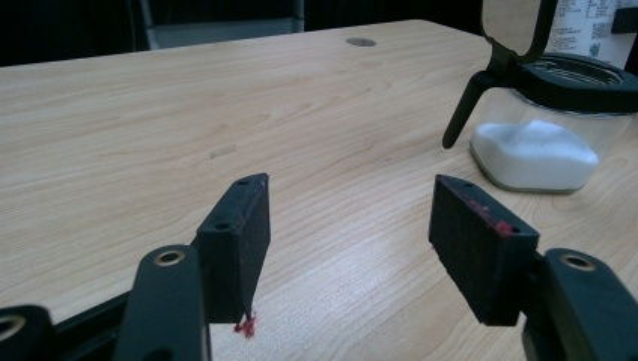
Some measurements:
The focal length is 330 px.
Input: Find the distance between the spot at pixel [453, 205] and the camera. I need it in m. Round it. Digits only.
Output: 0.09
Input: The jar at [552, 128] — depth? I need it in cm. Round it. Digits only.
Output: 21
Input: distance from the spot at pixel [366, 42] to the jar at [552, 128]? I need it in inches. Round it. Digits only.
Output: 15
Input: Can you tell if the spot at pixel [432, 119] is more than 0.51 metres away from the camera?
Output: no
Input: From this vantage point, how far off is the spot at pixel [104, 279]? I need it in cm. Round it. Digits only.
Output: 16
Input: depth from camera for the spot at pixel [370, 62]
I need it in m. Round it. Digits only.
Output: 0.45
